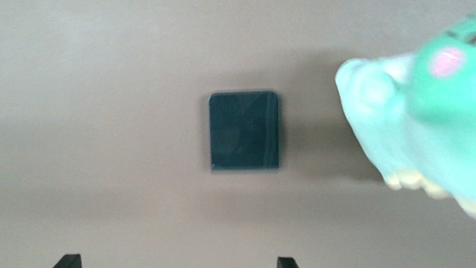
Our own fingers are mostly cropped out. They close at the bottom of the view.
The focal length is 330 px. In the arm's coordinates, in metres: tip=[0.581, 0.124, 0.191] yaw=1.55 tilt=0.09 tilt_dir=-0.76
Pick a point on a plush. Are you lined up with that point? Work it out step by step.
Plush: at (417, 122)
Going straight down, the gripper lands at: (204, 164)
Error right in the image ≈ 0.147 m
Error up in the image ≈ 0.062 m
Image right, in the arm's axes = (cos(yaw), sin(yaw)) = (cos(1.55), sin(1.55)) = (0.021, 1.000)
Image up, in the arm's axes = (-sin(yaw), cos(yaw)) = (-1.000, 0.021)
Move = error right × image right + error up × image up = 0.147 × (0.021, 1.000) + 0.062 × (-1.000, 0.021) = (-0.059, 0.148) m
Goal = tip + move = (0.581, 0.124) + (-0.059, 0.148) = (0.522, 0.272) m
Length of the move = √((-0.059)² + 0.148²) = 0.159 m
Lined up (within 0.02 m)? 0.159 ≥ 0.02, so no
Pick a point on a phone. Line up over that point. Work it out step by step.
Phone: at (245, 131)
Going straight down, the gripper lands at: (204, 164)
Error right in the image ≈ 0.043 m
Error up in the image ≈ 0.038 m
Image right, in the arm's axes = (cos(yaw), sin(yaw)) = (cos(1.55), sin(1.55)) = (0.021, 1.000)
Image up, in the arm's axes = (-sin(yaw), cos(yaw)) = (-1.000, 0.021)
Move = error right × image right + error up × image up = 0.043 × (0.021, 1.000) + 0.038 × (-1.000, 0.021) = (-0.037, 0.044) m
Goal = tip + move = (0.581, 0.124) + (-0.037, 0.044) = (0.544, 0.168) m
Length of the move = √((-0.037)² + 0.044²) = 0.057 m
Already lined up (within 0.02 m)? 0.057 ≥ 0.02, so no
